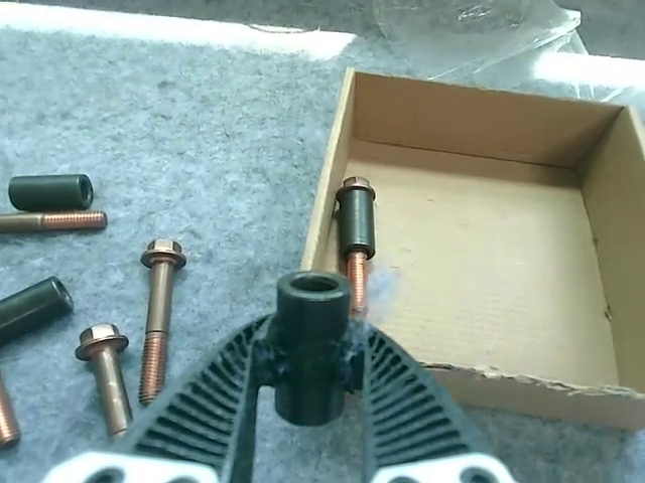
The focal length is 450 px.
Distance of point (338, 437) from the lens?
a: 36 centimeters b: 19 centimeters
b
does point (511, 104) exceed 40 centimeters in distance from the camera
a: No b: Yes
a
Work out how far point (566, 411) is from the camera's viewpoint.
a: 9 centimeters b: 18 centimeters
b
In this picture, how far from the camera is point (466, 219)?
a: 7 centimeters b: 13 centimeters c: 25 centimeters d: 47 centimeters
c
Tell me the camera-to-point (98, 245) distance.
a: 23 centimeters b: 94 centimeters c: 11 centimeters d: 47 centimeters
a
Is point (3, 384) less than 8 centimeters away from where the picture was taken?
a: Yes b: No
b
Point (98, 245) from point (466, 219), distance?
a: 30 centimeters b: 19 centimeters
b
